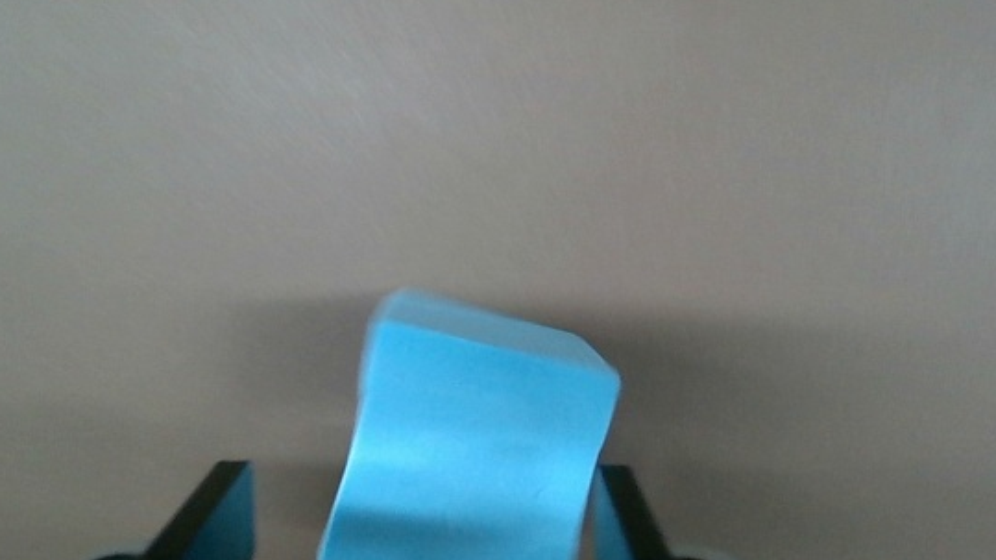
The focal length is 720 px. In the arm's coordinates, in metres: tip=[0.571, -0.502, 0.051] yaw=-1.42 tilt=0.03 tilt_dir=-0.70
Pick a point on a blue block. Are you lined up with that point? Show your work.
Blue block: pixel (466, 461)
Where the gripper would land: (424, 489)
Offset right in the image: about 0.010 m
Offset up in the image: about 0.010 m
Image right, in the arm's axes = (cos(yaw), sin(yaw)) = (cos(-1.42), sin(-1.42)) = (0.150, -0.989)
Image up, in the arm's axes = (-sin(yaw), cos(yaw)) = (0.989, 0.150)
Move = offset right * image right + offset up * image up = 0.010 * (0.150, -0.989) + 0.010 * (0.989, 0.150) = (0.011, -0.008) m
Target = tip + move = (0.571, -0.502) + (0.011, -0.008) = (0.582, -0.510) m
Length of the move = sqrt(0.011^2 + (-0.008)^2) = 0.014 m
Lined up (within 0.02 m)? 0.014 < 0.02, so yes
